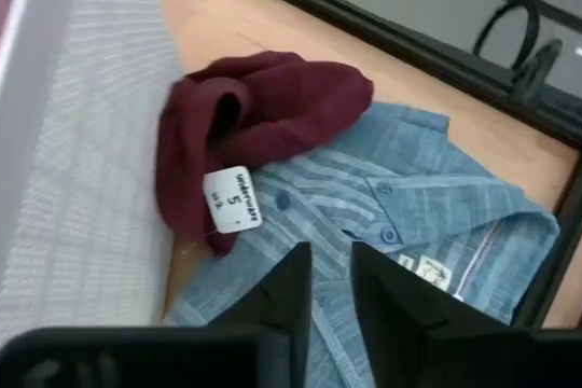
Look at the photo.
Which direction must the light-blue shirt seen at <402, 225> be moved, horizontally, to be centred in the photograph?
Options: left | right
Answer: left
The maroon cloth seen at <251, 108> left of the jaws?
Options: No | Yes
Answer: Yes
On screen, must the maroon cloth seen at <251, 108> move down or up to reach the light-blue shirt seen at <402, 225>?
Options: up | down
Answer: down
